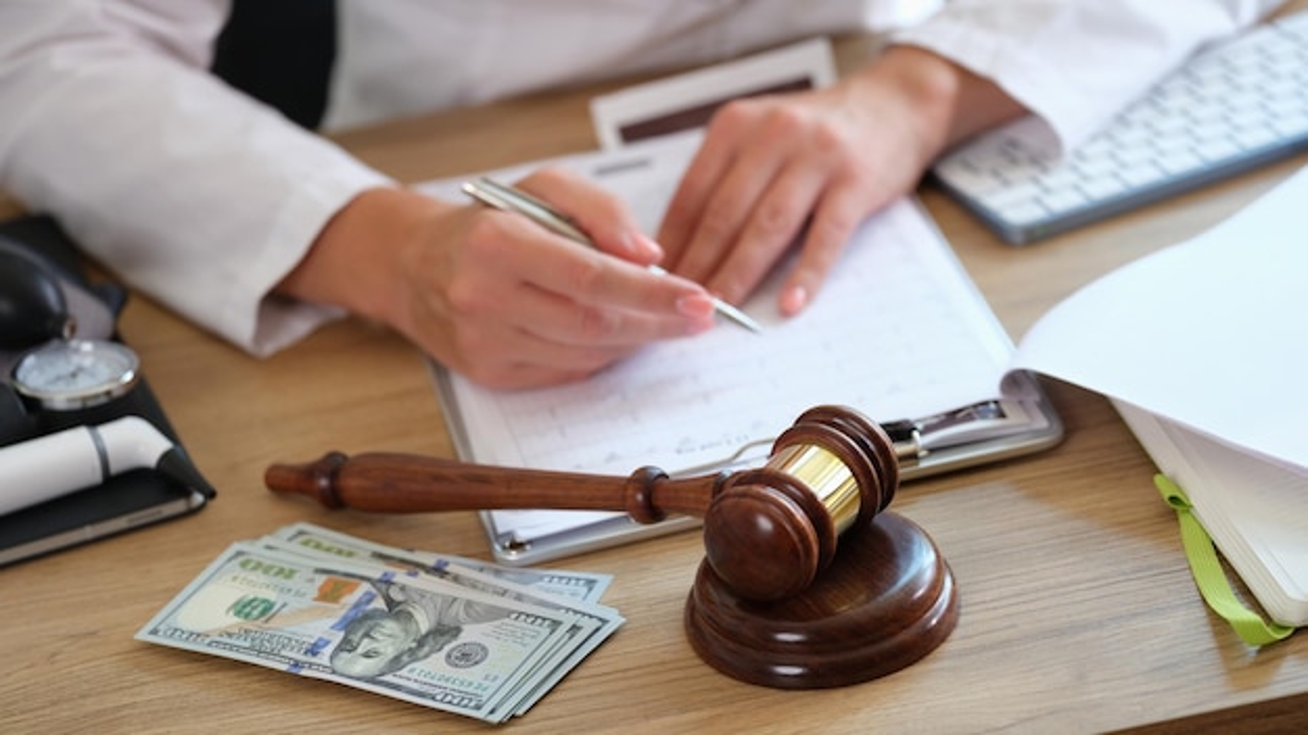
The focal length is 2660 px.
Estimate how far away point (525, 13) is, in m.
1.386
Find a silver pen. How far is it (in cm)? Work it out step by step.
Position in the image: (569, 230)
Endpoints: (464, 182), (761, 328)
Apparent size = sqrt((761 - 464)^2 + (328 - 182)^2) = 331 px
True size ≈ 13.6 cm
Depth = focal length * true size / apparent size = 2660 * 13.6 / 331 = 109.3 cm
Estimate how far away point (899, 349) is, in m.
1.064
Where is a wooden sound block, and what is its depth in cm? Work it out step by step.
Position in the image: (832, 614)
Endpoints: (696, 650), (953, 583)
Apparent size = sqrt((953 - 696)^2 + (650 - 583)^2) = 266 px
True size ≈ 8.8 cm
Depth = focal length * true size / apparent size = 2660 * 8.8 / 266 = 88.0 cm
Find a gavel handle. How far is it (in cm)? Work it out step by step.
Position in the image: (485, 485)
Endpoints: (264, 477), (715, 493)
Apparent size = sqrt((715 - 264)^2 + (493 - 477)^2) = 451 px
True size ≈ 16.6 cm
Depth = focal length * true size / apparent size = 2660 * 16.6 / 451 = 97.9 cm
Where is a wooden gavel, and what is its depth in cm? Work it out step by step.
Position in the image: (730, 506)
Endpoints: (266, 481), (886, 500)
Apparent size = sqrt((886 - 266)^2 + (500 - 481)^2) = 620 px
True size ≈ 20.7 cm
Depth = focal length * true size / apparent size = 2660 * 20.7 / 620 = 88.8 cm
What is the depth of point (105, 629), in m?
0.970
